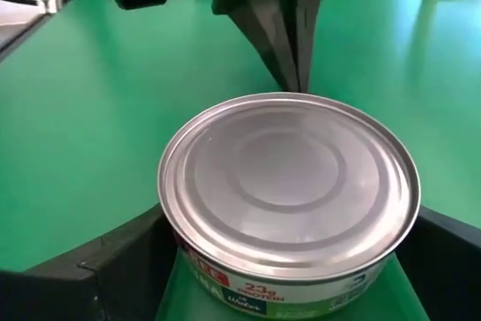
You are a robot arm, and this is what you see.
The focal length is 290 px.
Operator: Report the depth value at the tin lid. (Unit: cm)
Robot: approximately 8.8 cm
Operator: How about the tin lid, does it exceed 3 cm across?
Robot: yes
